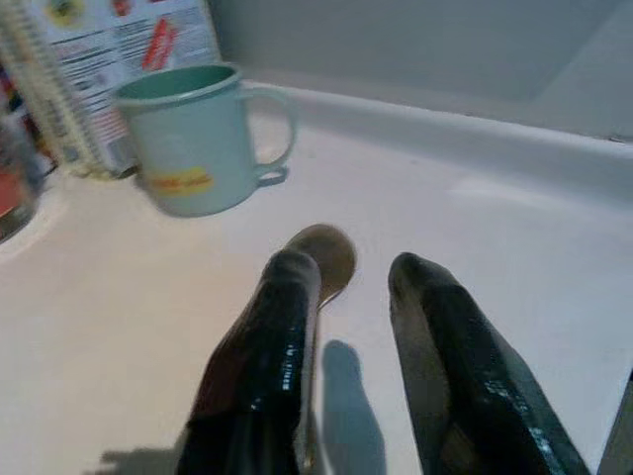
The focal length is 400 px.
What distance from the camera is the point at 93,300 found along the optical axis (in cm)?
21.5

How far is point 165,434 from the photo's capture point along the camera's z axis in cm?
14.9

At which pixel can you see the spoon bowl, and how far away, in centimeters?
(331, 258), 22.0 centimeters

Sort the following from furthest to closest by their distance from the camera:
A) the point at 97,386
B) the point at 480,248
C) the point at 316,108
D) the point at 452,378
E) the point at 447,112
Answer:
the point at 316,108, the point at 447,112, the point at 480,248, the point at 97,386, the point at 452,378

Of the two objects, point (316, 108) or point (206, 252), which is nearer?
point (206, 252)

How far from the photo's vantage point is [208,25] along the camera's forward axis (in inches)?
13.64

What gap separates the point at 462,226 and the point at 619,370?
0.103 m

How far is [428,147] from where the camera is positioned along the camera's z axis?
0.292 metres

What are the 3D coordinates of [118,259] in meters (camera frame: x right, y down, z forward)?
(-0.123, 0.014, 0.243)

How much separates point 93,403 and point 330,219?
0.154m

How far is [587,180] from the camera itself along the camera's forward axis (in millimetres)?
230

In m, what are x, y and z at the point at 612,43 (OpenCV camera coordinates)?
(0.145, -0.097, 0.201)

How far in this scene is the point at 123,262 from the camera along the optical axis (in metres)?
0.239

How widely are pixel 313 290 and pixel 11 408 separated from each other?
0.164m

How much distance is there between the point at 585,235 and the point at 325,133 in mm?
213

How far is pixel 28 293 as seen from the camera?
226 mm

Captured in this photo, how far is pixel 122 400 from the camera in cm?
16.3

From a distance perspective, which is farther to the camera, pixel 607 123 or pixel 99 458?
pixel 607 123
